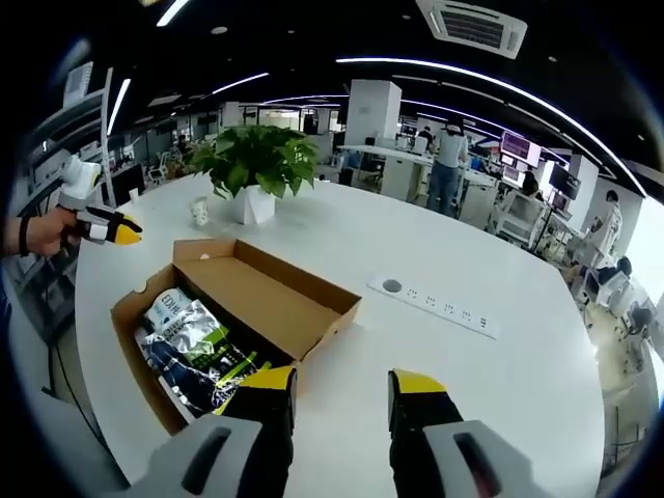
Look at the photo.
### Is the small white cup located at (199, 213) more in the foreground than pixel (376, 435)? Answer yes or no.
No.

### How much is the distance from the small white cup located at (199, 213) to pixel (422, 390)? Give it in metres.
0.729 metres.

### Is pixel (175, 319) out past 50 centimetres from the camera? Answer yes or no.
No.

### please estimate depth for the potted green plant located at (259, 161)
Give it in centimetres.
49.4 centimetres.

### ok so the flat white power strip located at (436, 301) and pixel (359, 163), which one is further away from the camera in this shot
Pixel (359, 163).

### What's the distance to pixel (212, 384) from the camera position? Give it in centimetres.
18.1 centimetres.

